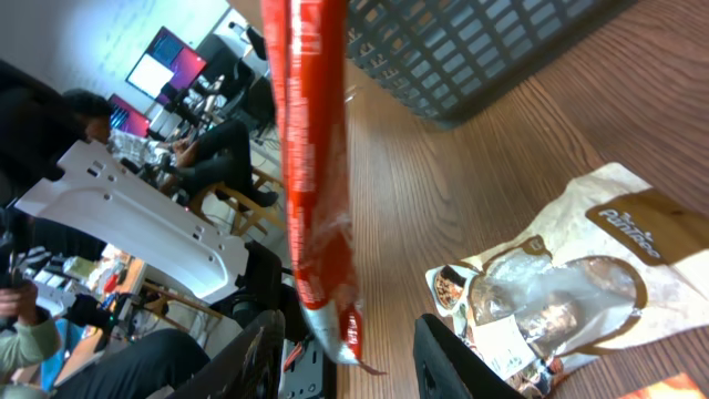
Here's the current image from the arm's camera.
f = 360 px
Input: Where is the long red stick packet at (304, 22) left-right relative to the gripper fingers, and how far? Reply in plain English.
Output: Should be 1.0 cm left.
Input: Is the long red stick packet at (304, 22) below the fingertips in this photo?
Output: No.
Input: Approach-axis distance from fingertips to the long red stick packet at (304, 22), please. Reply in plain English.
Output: 1.6 cm ahead.
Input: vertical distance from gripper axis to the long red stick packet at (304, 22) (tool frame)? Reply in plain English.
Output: Offset is 7.3 cm up.
